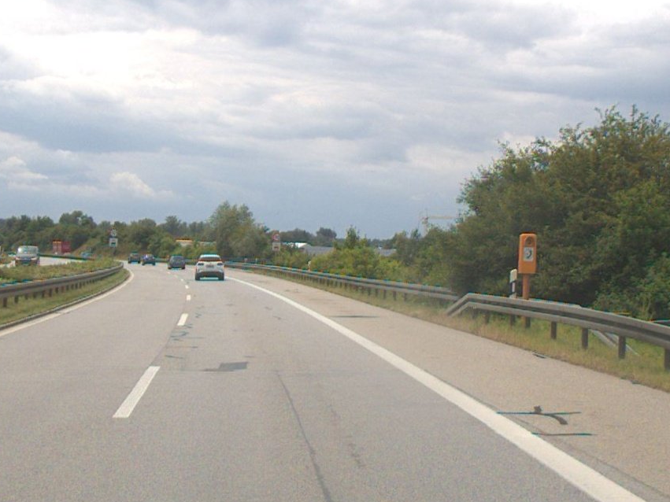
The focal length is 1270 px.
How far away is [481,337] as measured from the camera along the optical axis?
1011 inches

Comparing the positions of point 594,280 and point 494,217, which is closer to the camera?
point 594,280

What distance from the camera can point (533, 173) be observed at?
3417 centimetres

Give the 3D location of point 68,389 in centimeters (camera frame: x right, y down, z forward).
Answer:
(-327, 161, 1540)

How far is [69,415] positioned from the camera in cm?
1274

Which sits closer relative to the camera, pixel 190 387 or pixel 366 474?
pixel 366 474

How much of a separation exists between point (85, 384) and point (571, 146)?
2057 centimetres

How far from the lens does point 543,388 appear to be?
15391 mm

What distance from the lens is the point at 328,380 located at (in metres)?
16.5

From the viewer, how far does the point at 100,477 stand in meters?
9.00

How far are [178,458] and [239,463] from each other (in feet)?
1.67

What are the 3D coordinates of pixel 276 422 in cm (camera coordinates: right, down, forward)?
(-56, 157, 1212)

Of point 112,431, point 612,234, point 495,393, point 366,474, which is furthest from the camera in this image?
point 612,234

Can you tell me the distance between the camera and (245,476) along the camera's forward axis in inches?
362

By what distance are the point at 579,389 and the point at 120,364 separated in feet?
24.3

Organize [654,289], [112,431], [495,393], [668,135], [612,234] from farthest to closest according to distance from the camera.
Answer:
[668,135] > [612,234] > [654,289] > [495,393] > [112,431]

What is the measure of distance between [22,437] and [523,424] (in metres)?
4.59

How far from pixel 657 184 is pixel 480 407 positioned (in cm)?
1839

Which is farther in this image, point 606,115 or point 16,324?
point 606,115

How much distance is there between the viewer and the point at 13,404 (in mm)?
13670

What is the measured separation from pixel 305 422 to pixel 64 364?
25.5ft

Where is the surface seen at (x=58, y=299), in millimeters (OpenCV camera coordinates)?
(-9581, 1594, 43582)

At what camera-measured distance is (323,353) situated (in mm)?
21149
